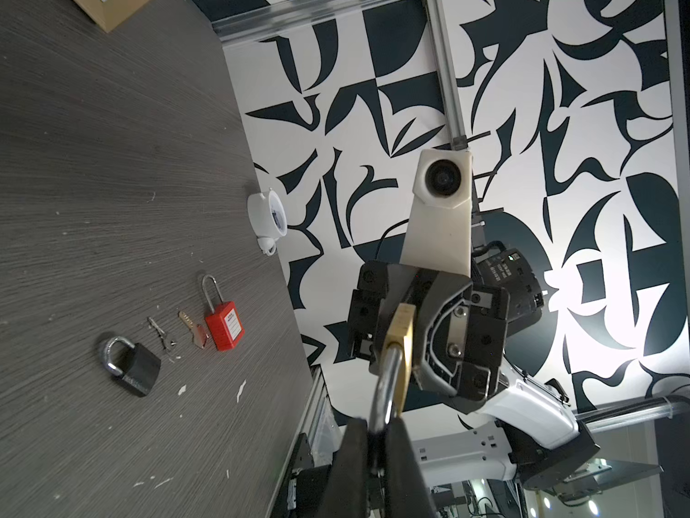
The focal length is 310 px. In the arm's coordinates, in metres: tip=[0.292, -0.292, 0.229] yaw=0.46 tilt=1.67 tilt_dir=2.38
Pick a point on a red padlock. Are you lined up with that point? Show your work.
Red padlock: at (223, 324)
Going straight down, the gripper lands: left of the picture
Error right in the picture ≈ -0.004 m
Error up in the picture ≈ 0.275 m
Picture right, in the arm's axes = (cos(yaw), sin(yaw)) = (cos(0.46), sin(0.46)) = (0.896, 0.444)
Picture up, in the arm's axes = (-sin(yaw), cos(yaw)) = (-0.444, 0.896)
Move = error right × picture right + error up × picture up = -0.004 × (0.896, 0.444) + 0.275 × (-0.444, 0.896) = (-0.126, 0.245) m
Goal = tip + move = (0.292, -0.292) + (-0.126, 0.245) = (0.166, -0.047) m
Length of the move = √((-0.126)² + 0.245²) = 0.276 m
Lined up (within 0.02 m)? 0.276 ≥ 0.02, so no
